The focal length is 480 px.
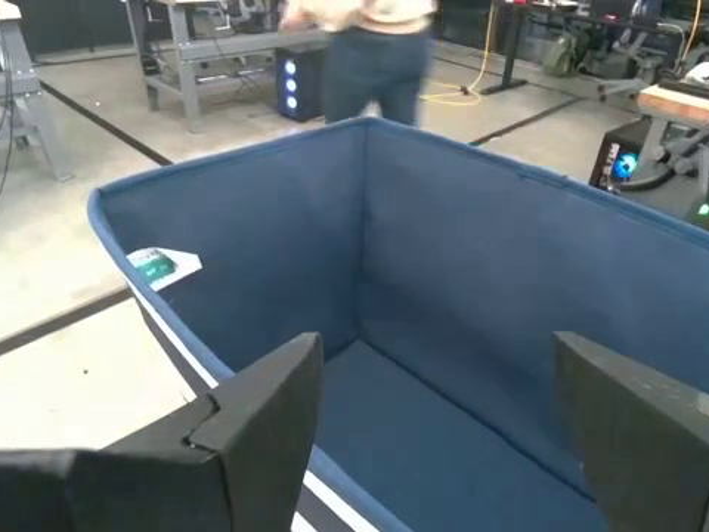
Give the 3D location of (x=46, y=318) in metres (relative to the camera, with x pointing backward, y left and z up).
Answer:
(-1.839, 1.117, -0.192)

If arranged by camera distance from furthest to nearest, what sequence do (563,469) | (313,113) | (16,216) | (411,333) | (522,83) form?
(522,83)
(313,113)
(16,216)
(411,333)
(563,469)

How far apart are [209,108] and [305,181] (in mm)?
3542

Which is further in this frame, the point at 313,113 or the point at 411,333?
the point at 313,113

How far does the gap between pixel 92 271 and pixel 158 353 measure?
2.068ft

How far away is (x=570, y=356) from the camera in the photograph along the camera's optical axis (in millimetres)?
91

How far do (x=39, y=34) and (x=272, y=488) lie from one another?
5.051 m

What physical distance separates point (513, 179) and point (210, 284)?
25.8cm

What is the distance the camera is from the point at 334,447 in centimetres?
44.0

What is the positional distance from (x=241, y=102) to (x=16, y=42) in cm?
155.6

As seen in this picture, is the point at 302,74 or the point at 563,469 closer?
the point at 563,469

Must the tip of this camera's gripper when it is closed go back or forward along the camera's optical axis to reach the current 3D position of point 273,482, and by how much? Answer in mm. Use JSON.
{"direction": "back", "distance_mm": 32}

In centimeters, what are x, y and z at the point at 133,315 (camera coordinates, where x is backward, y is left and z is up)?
(-185.6, 81.7, -18.5)

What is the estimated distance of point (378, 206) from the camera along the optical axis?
47.2 centimetres

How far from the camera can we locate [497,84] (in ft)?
13.597

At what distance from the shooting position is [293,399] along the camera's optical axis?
8.4cm

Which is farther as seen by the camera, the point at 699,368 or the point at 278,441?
the point at 699,368

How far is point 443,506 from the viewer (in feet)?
1.287

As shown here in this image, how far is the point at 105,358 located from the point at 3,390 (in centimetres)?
28.3

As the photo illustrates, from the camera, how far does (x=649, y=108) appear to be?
5.059ft

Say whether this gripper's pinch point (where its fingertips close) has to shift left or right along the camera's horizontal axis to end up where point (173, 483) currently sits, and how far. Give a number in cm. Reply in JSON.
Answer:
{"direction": "left", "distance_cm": 3.8}

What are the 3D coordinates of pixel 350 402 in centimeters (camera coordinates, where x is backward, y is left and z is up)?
(-48.0, 0.3, -13.7)

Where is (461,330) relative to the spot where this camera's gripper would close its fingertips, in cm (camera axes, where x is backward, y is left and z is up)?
(-33.7, -8.1, -4.1)

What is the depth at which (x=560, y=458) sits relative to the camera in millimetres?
398

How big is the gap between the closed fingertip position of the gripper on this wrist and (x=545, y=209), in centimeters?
29.8

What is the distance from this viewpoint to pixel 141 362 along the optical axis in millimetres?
1660

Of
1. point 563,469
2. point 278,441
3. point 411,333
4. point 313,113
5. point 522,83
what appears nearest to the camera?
point 278,441
